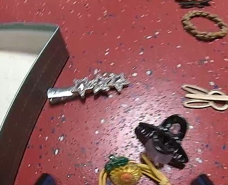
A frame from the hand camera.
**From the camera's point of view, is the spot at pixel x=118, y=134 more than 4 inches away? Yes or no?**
yes

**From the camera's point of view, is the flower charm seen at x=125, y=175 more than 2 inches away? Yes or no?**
yes

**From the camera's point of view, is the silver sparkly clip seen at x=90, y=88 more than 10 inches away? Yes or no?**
no

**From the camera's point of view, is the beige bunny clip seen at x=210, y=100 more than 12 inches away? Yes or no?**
no

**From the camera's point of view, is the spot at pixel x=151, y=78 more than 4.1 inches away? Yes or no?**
yes

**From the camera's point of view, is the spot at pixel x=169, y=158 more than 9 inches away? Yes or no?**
no

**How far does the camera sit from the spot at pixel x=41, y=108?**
Its depth is about 5.3 inches.

